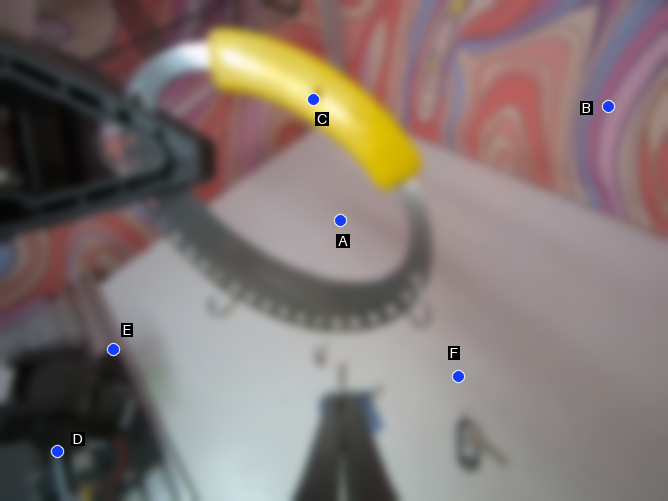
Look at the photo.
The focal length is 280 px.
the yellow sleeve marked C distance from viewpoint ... 9 cm
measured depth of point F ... 37 cm
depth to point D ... 39 cm
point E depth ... 46 cm
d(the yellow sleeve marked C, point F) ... 39 cm
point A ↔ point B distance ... 47 cm
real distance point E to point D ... 13 cm
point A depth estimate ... 56 cm
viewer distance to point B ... 43 cm
